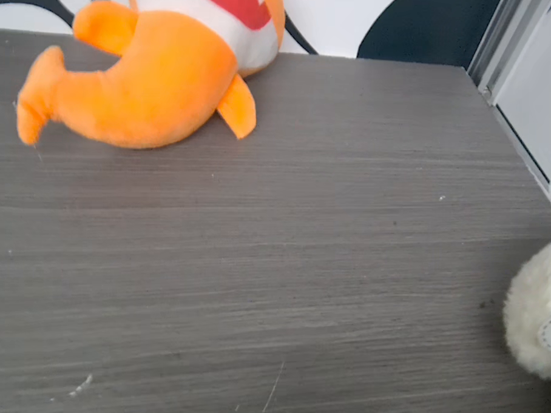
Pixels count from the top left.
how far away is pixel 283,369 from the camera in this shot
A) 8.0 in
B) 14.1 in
A
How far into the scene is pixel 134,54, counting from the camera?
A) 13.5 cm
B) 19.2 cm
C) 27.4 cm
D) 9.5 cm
C
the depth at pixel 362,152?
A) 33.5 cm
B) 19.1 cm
A
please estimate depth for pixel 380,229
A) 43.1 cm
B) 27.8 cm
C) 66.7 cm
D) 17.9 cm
B
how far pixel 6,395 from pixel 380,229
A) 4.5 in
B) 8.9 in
B
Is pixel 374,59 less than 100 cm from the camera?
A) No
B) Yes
B
